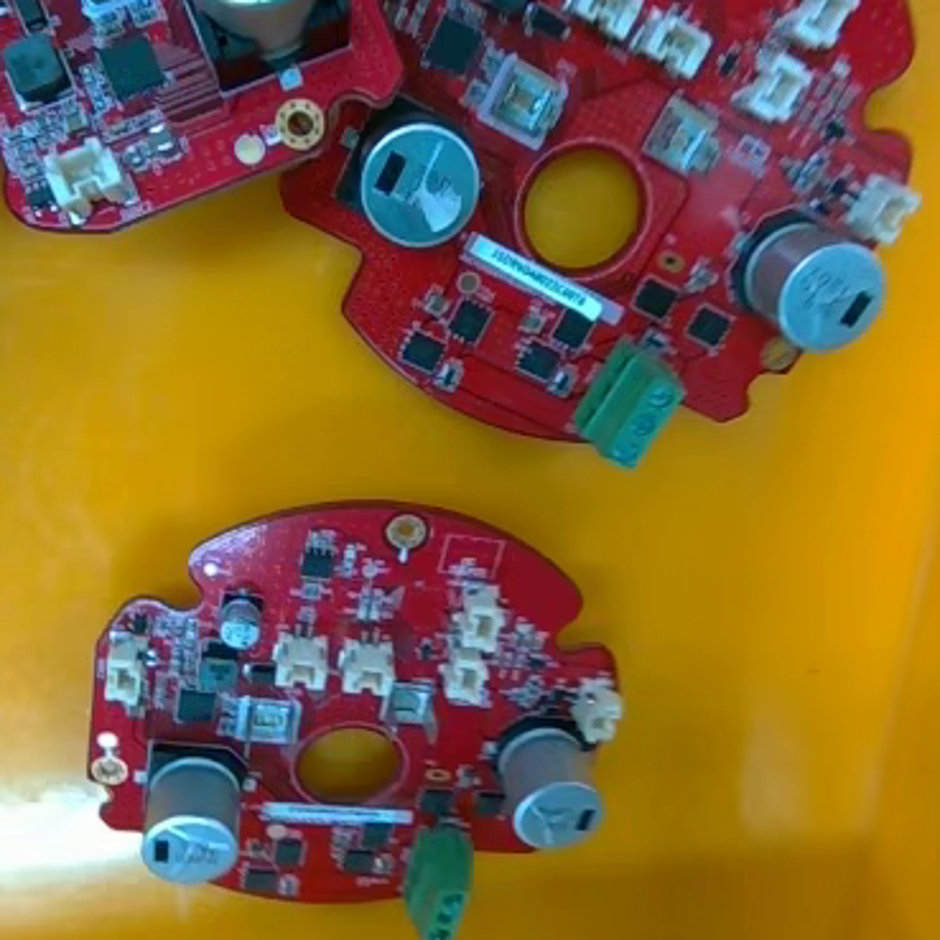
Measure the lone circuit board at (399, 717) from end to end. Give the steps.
True span ≈ 8.8 cm
Opposite edges: (98, 644), (593, 765)
Apparent span = √((593 − 98)² + (765 − 644)²) = 510 px
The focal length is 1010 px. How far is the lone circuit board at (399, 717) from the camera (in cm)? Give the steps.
Distance = focal length × true span / apparent span = 1010 × 8.8 / 510 = 17.4 cm
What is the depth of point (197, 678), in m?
0.168
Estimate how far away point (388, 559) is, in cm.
16.1
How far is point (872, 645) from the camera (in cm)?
20.1
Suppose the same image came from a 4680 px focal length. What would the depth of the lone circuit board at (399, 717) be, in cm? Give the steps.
Distance = focal length × true span / apparent span = 4680 × 8.8 / 510 = 80.8 cm
